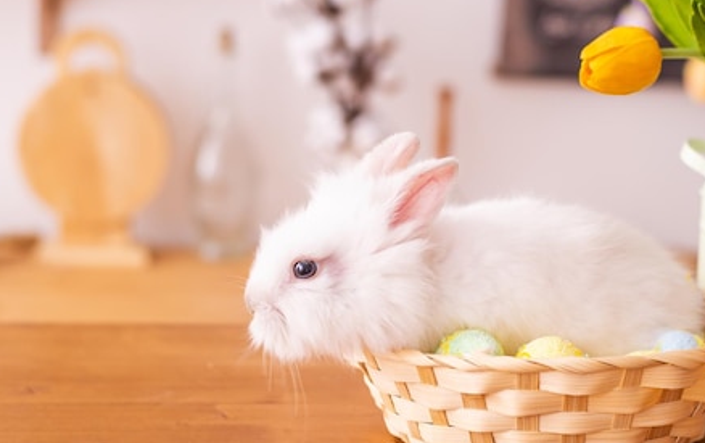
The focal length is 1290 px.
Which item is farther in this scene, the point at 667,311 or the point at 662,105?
the point at 662,105

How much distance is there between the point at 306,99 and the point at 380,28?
0.26 metres

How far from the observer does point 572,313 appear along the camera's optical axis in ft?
3.07

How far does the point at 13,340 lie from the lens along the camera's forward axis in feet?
4.21

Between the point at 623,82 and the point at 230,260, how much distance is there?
120cm

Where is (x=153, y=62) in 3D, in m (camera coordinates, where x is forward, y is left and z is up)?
(2.12, 0.33, 0.26)

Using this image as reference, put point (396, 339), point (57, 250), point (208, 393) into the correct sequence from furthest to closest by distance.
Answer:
point (57, 250) → point (208, 393) → point (396, 339)

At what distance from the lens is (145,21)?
2.11 meters

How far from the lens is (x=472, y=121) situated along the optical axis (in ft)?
7.09

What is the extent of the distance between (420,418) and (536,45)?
1.32 metres

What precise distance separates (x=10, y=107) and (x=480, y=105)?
78cm

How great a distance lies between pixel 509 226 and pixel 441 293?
0.08 m

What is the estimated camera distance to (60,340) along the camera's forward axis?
129 cm

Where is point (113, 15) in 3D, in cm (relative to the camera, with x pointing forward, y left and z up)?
(211, 39, 34)

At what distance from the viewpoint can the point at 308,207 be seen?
38.1 inches

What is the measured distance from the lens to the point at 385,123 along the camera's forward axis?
6.59 ft

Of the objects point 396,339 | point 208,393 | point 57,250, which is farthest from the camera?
point 57,250

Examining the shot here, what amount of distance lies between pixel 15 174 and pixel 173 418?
123cm

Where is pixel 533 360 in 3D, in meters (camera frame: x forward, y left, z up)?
(0.85, -0.12, -0.09)

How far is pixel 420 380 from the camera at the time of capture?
89cm

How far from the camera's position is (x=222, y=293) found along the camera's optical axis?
71.7 inches

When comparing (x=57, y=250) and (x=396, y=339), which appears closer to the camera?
(x=396, y=339)

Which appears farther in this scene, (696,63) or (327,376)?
(696,63)
